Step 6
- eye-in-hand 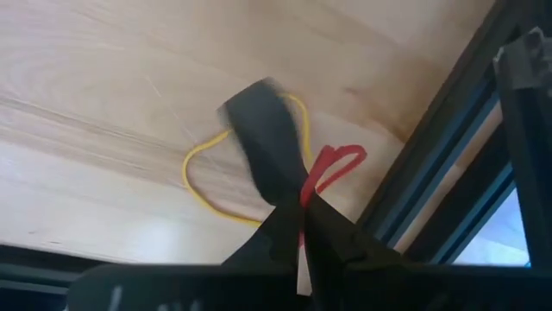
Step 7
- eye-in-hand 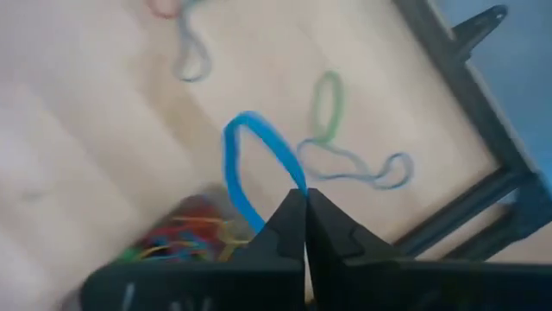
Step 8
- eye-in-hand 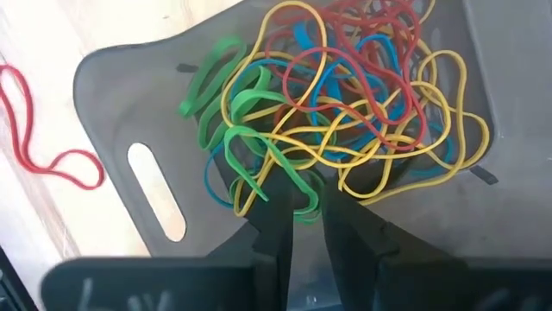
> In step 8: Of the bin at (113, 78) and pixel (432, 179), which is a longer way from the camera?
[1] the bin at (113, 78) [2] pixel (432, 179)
[2] pixel (432, 179)
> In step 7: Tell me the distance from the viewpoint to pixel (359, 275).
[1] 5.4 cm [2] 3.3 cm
[1] 5.4 cm
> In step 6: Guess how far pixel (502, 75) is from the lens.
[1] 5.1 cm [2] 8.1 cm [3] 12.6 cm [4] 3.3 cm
[3] 12.6 cm
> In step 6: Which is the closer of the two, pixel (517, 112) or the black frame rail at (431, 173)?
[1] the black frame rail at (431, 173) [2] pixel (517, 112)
[2] pixel (517, 112)
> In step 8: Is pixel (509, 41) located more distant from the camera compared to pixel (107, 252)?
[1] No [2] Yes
[1] No
